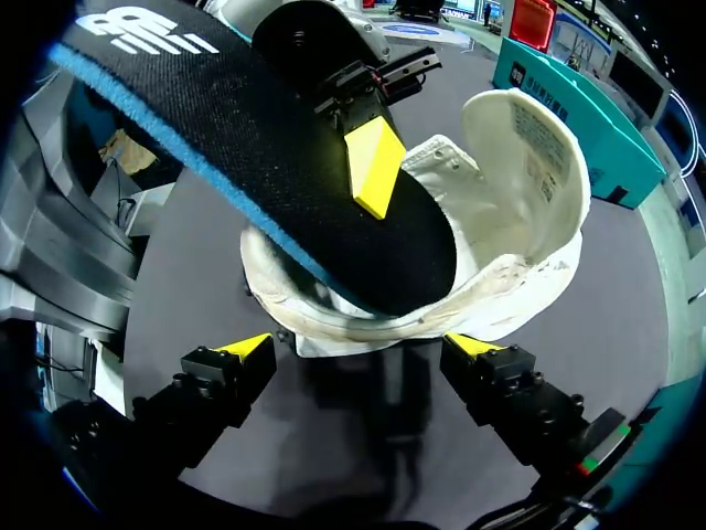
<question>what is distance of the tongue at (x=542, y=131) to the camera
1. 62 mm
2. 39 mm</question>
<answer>1.</answer>
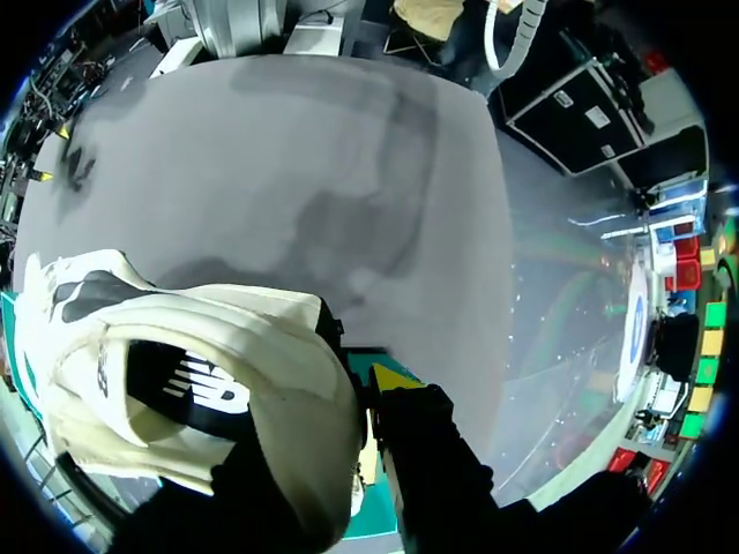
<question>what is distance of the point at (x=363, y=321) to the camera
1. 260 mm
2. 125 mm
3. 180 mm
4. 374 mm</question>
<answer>4.</answer>
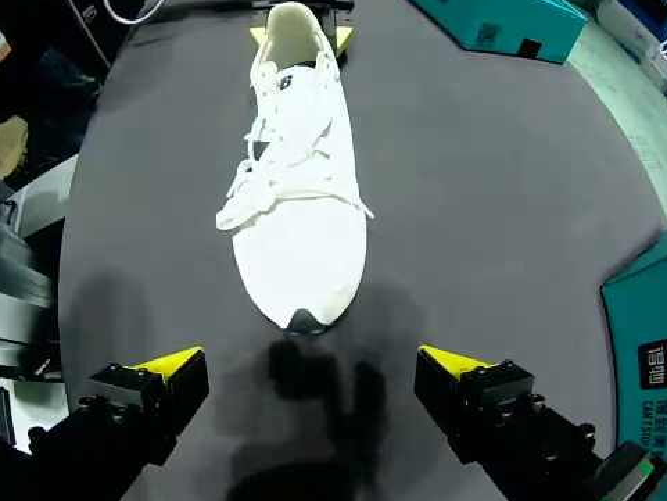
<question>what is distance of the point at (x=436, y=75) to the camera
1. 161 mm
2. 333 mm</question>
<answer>2.</answer>
